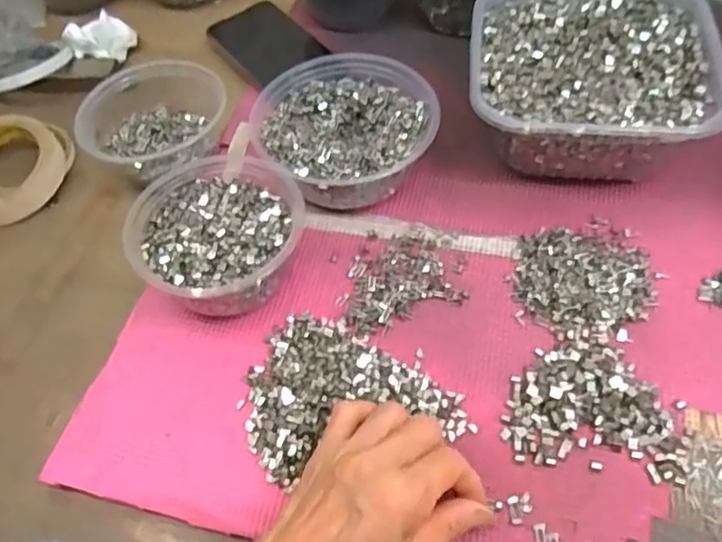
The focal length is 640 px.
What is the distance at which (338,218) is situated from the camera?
0.490m

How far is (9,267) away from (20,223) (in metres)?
0.045

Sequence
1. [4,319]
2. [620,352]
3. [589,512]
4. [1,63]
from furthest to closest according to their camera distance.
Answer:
[1,63] → [4,319] → [620,352] → [589,512]

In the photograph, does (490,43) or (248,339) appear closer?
(248,339)

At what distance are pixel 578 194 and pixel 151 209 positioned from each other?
31.1 centimetres

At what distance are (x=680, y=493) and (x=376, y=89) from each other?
34.8cm

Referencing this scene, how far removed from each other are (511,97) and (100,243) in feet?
1.080

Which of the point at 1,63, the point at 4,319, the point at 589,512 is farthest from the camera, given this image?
the point at 1,63

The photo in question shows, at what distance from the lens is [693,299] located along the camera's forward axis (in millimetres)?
424

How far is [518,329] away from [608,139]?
0.140 m

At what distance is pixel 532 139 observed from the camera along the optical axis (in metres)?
0.454

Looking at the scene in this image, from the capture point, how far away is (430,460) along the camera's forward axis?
32.3 cm

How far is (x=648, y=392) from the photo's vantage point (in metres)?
0.382

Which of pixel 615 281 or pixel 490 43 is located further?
pixel 490 43

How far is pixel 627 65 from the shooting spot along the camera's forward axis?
0.489 meters

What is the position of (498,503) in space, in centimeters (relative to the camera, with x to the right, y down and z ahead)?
(7.7, 13.0, 35.7)

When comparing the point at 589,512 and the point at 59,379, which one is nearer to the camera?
the point at 589,512

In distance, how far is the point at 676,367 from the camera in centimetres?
39.9

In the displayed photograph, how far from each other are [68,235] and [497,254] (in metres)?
0.333

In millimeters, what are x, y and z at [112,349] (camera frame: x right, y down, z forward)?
(-169, 53, 434)

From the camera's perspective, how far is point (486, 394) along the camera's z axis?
1.301 ft

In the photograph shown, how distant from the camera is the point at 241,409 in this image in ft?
1.312

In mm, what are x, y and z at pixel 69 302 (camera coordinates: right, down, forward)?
(-212, 23, 464)
